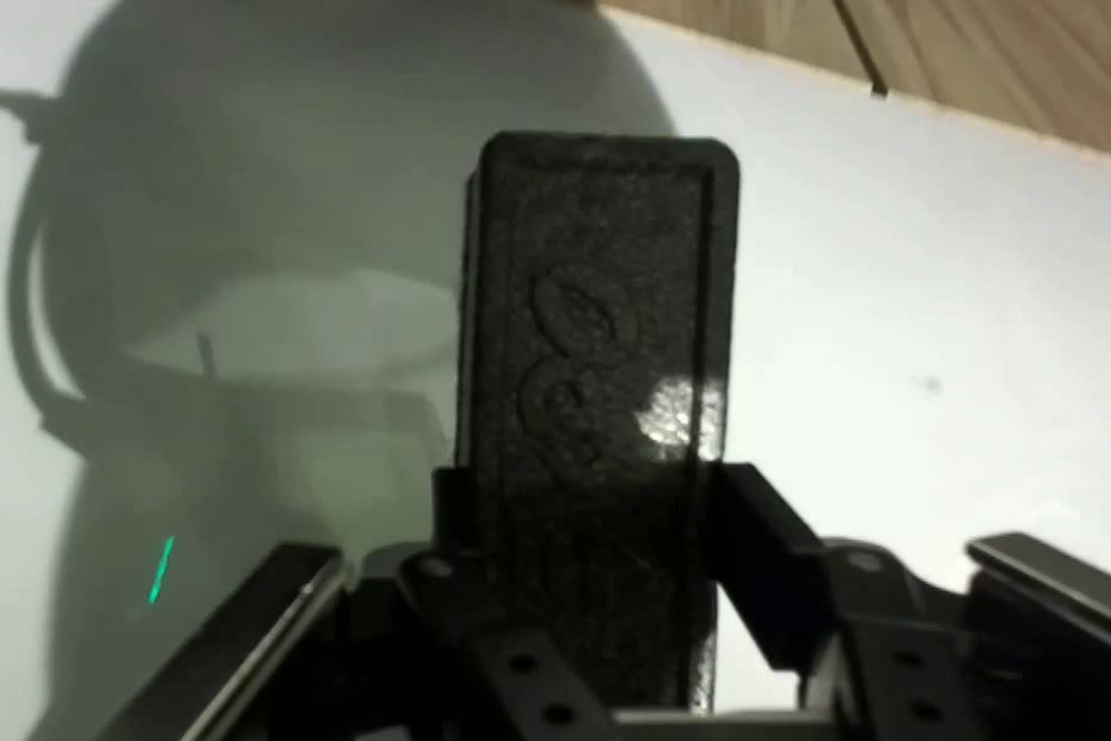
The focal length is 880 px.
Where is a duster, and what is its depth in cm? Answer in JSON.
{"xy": [603, 360], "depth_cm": 16.5}
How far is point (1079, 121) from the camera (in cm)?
57.7
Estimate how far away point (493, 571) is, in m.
0.162
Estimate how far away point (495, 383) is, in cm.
16.4
